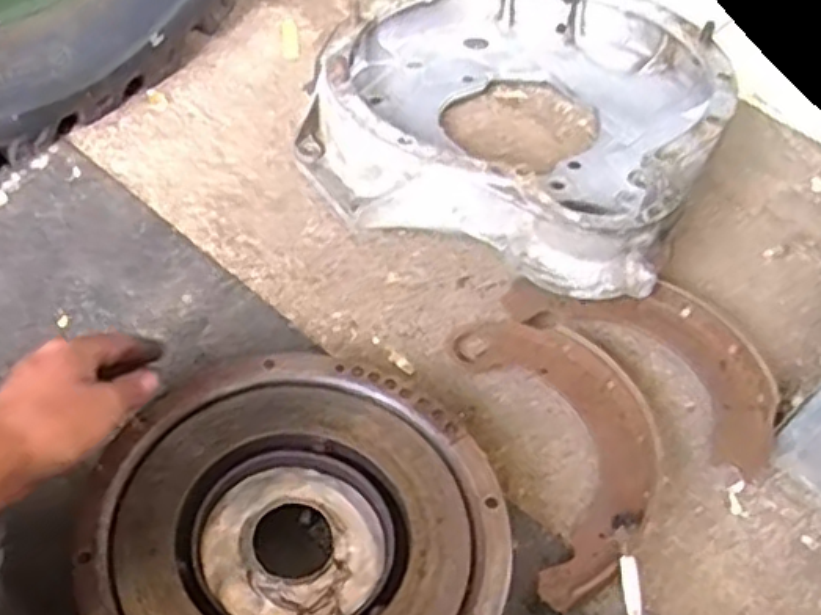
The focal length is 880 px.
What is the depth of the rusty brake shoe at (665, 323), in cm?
68.2
